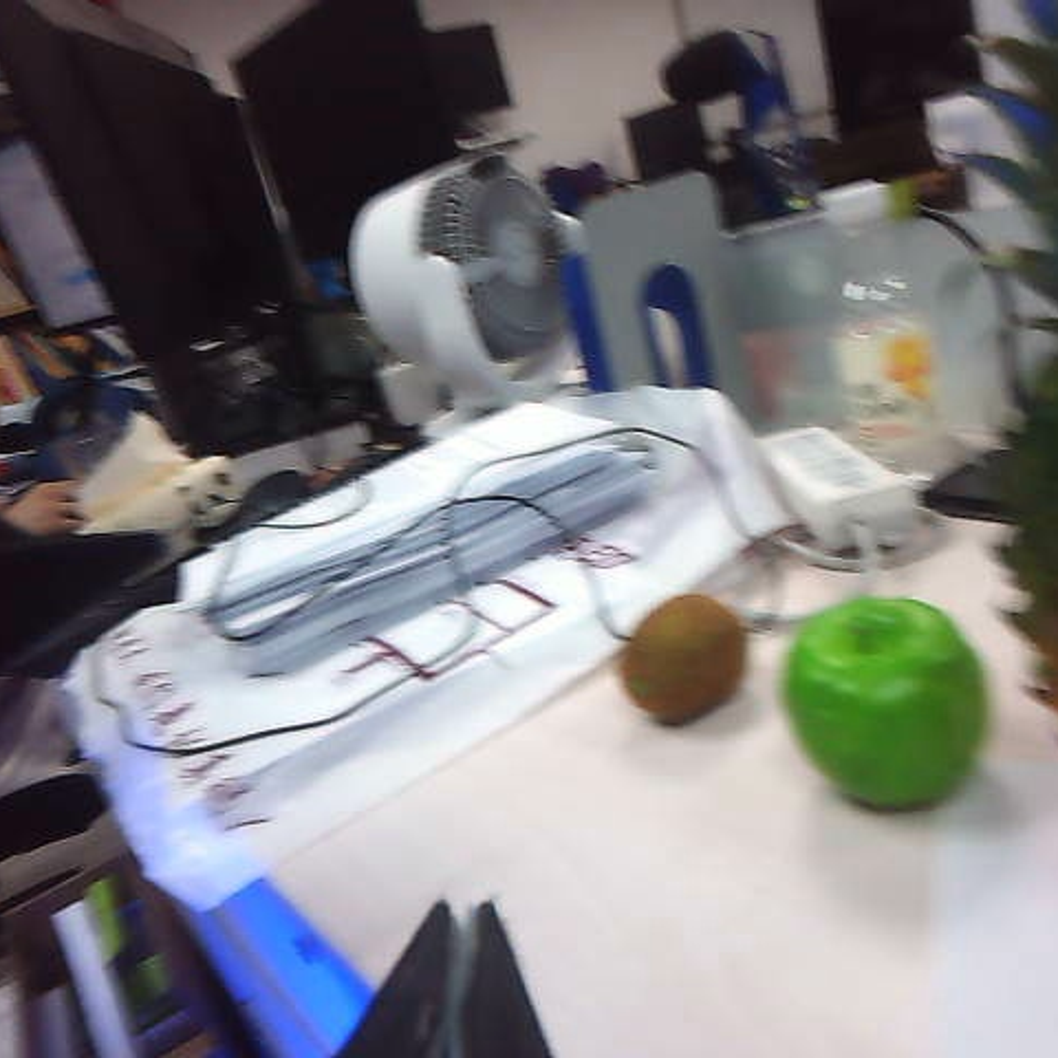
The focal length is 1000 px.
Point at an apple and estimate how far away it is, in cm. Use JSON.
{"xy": [887, 699], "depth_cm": 36.7}
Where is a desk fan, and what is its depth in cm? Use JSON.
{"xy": [461, 247], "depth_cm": 95.8}
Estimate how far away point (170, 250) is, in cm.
106.8
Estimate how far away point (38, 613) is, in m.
0.391
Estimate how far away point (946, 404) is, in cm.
78.1
